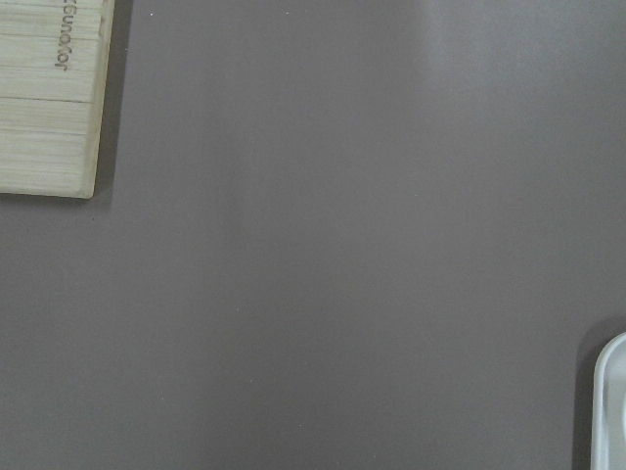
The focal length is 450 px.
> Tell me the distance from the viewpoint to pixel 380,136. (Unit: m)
Pixel 380,136 has a depth from the camera of 0.327 m.
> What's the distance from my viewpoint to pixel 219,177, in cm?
Pixel 219,177 appears at a camera distance of 32.4 cm.
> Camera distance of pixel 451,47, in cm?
From where the picture was taken, pixel 451,47 is about 33.3 cm away.
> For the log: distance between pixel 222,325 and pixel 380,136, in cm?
The real-world distance between pixel 222,325 and pixel 380,136 is approximately 17.5 cm.
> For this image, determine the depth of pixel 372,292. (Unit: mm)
The camera sees pixel 372,292 at a depth of 319 mm.
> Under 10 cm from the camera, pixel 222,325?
Nope.
